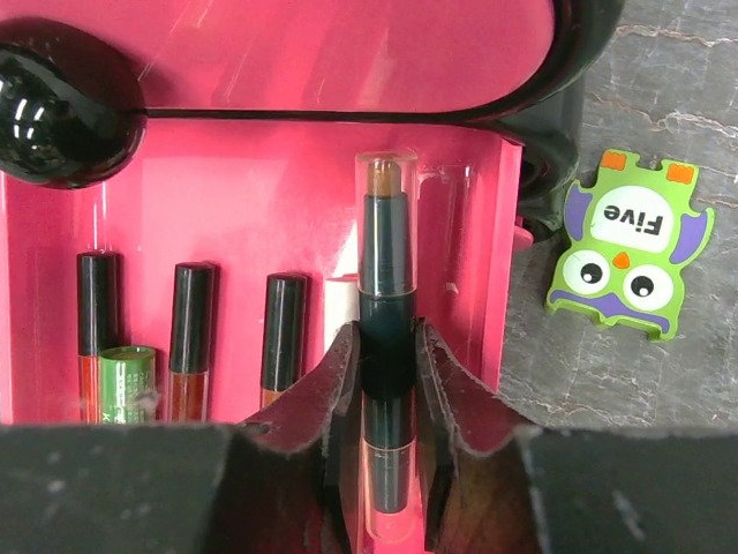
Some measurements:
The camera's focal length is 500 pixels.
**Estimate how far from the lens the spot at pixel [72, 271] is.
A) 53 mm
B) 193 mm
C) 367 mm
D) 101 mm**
B

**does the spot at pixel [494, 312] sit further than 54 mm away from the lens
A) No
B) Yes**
B

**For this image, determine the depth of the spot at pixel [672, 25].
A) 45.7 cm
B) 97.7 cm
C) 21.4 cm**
C

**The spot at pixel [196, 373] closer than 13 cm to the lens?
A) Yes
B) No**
B

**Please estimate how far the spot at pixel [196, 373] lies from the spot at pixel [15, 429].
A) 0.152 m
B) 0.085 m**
A

